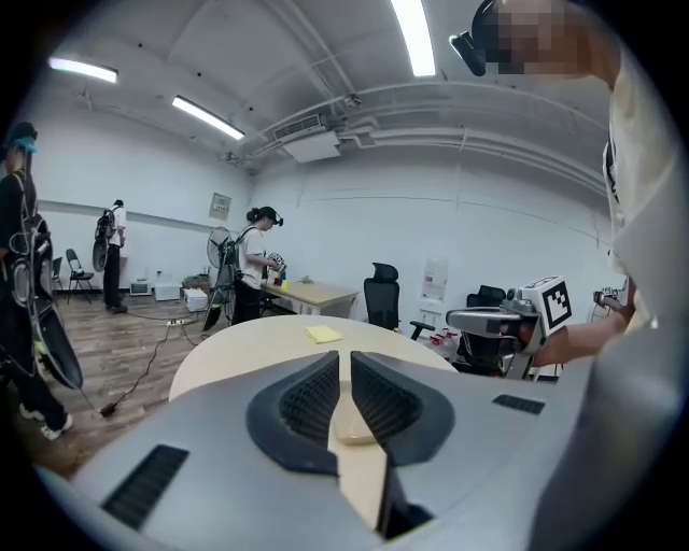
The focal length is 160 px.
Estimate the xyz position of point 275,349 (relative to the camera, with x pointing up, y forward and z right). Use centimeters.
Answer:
(-28.2, 55.5, -26.0)

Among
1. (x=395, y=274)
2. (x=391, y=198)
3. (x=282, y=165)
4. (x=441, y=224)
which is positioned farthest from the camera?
(x=282, y=165)

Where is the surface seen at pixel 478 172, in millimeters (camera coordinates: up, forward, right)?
(1319, 1531, 1731)

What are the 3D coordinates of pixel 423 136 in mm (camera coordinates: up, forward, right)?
(1653, 1467, 944)

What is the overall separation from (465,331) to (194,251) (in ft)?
13.22

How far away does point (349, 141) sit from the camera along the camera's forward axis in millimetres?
2146

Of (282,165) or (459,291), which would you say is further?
(282,165)

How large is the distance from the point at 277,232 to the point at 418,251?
251.9 centimetres

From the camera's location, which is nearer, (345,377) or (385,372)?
(385,372)

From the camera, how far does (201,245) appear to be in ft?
8.87

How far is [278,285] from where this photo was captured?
1633mm

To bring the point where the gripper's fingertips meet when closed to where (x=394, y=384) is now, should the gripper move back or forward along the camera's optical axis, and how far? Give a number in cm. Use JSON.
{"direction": "back", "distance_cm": 3.8}

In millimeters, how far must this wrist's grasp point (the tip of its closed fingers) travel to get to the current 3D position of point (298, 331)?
699

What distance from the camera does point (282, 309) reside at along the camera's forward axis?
2.74 meters

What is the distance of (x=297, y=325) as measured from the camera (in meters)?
0.80

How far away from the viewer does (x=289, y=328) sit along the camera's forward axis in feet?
2.47

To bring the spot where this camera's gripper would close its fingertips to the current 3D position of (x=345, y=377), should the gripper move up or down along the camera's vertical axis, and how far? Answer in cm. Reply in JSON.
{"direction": "down", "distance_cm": 27.5}

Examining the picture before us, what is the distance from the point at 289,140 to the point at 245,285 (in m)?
2.30

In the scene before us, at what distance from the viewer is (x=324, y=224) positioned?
251.1 cm

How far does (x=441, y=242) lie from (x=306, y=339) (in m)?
1.86

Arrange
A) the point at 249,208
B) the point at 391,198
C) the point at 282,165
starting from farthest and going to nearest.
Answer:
1. the point at 249,208
2. the point at 282,165
3. the point at 391,198

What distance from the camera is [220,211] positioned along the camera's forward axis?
9.394 ft

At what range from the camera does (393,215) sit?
2037 mm

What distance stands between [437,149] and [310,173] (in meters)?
2.14

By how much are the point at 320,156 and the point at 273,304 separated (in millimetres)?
2686

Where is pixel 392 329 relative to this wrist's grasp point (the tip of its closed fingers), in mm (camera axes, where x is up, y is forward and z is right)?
(-460, 1323, 439)
